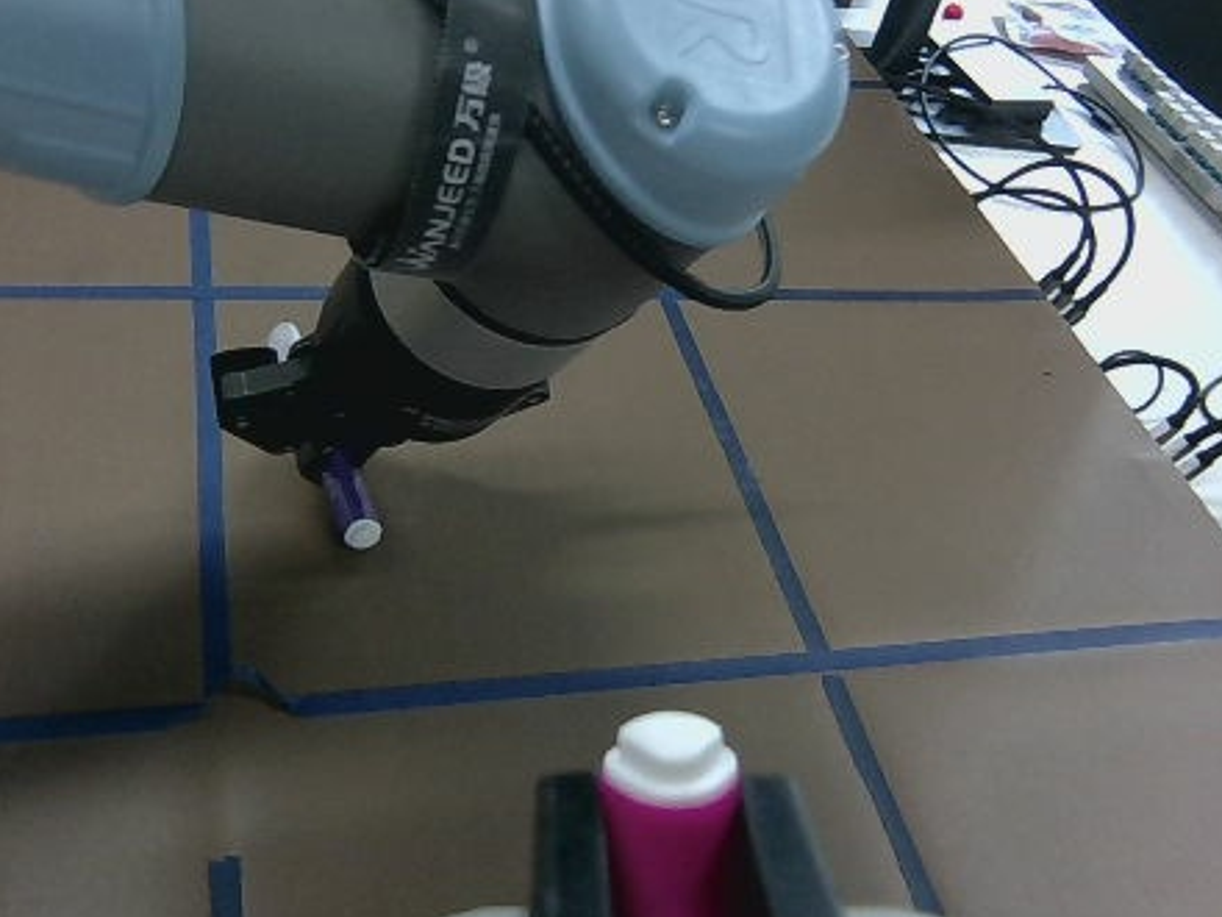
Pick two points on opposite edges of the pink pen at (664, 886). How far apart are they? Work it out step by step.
Real span ≈ 1.2 cm
Edge pixels: (615, 886), (729, 886)
Span in the image = 729 - 615 = 114 px
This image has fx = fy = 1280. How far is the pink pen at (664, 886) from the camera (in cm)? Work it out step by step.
Distance from the camera = focal length * real span / span in the image = 1280 * 1.2 / 114 = 13.5 cm
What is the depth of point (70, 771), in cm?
43.4
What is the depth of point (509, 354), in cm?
37.4
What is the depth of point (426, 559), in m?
0.529
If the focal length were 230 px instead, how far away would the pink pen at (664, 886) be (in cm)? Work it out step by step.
Distance from the camera = focal length * real span / span in the image = 230 * 1.2 / 114 = 2.4 cm
